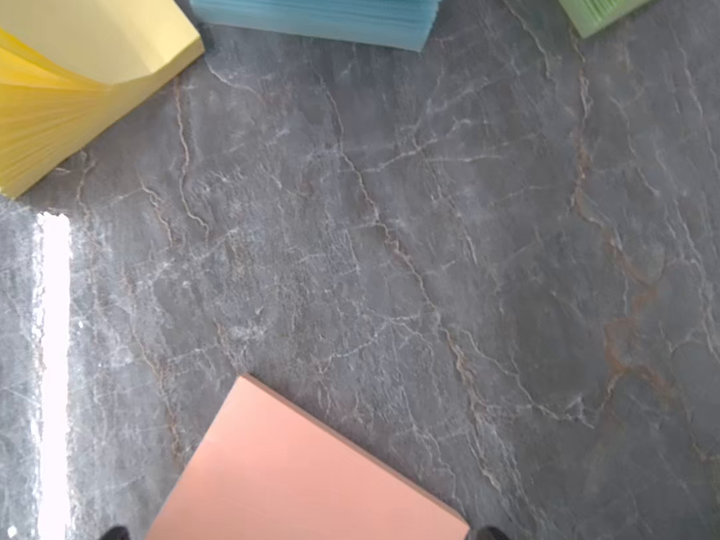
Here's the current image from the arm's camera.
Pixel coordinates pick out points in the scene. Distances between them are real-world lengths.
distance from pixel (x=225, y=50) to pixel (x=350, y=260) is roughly 7.9 centimetres
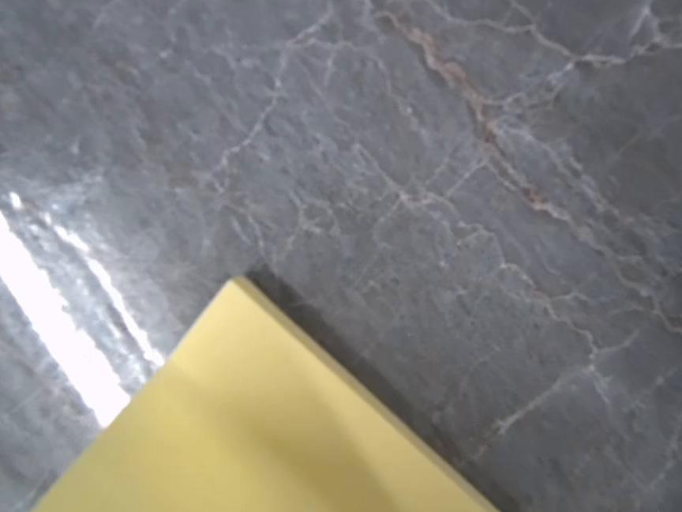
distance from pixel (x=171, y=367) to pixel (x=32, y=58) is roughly 5.8 centimetres
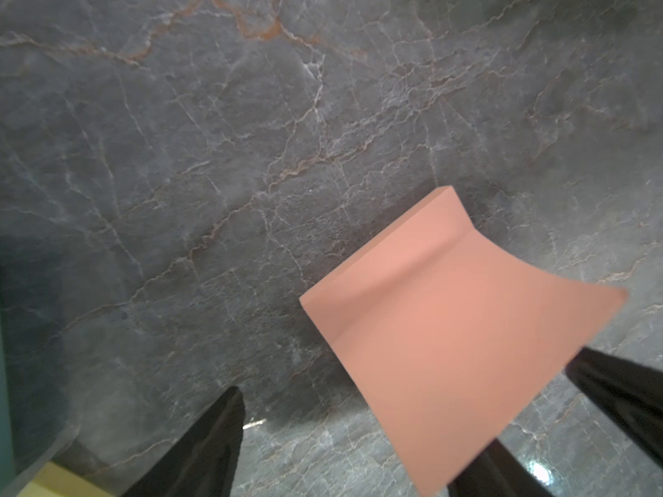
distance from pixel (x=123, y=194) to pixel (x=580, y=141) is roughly 20.9 centimetres
